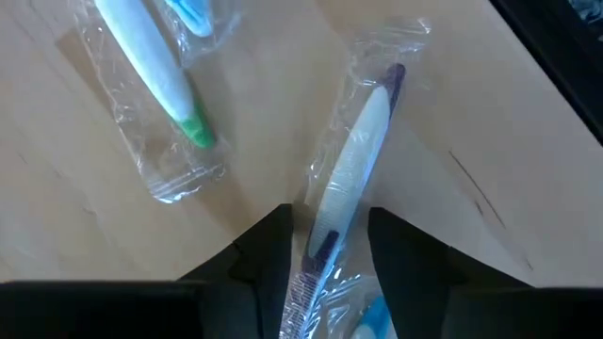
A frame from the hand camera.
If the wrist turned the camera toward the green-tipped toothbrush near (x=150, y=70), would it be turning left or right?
Left

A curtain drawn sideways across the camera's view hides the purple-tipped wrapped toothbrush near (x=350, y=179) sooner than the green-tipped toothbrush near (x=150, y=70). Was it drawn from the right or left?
Right

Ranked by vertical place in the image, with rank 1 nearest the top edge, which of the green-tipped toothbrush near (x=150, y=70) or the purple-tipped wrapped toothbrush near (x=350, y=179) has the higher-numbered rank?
The purple-tipped wrapped toothbrush

